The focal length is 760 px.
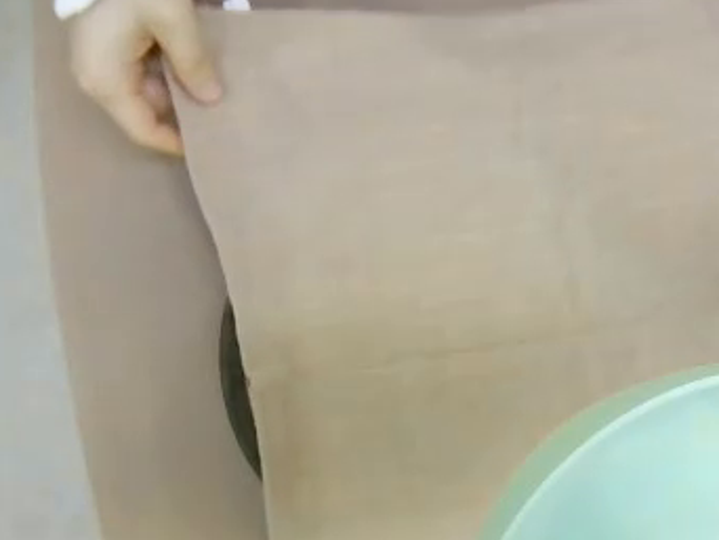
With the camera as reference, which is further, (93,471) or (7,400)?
(7,400)

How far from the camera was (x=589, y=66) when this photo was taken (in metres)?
0.443

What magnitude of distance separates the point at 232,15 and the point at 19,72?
3.192ft

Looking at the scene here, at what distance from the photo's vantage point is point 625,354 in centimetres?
43.5

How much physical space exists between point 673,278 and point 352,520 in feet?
0.797

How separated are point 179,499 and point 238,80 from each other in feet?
0.822

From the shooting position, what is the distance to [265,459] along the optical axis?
431 mm

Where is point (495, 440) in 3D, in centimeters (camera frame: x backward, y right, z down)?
(-43.1, 7.9, 9.9)

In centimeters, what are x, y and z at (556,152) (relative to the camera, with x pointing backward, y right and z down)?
(-43.9, 11.5, -7.1)

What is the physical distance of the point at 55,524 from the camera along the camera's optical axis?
1.217 meters

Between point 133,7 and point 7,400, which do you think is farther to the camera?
point 7,400

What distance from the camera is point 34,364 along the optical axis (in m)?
1.224

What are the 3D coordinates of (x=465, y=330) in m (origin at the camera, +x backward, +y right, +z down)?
(-0.433, 0.061, 0.035)

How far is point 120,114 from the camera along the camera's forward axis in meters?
0.418

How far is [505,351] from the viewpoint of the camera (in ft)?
1.423

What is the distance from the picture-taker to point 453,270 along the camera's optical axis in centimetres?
43.5

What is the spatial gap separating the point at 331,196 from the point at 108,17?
16.1 cm

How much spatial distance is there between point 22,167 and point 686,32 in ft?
3.635

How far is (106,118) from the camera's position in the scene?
0.446 m

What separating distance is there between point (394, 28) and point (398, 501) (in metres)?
0.281

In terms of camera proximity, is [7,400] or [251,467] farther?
[7,400]
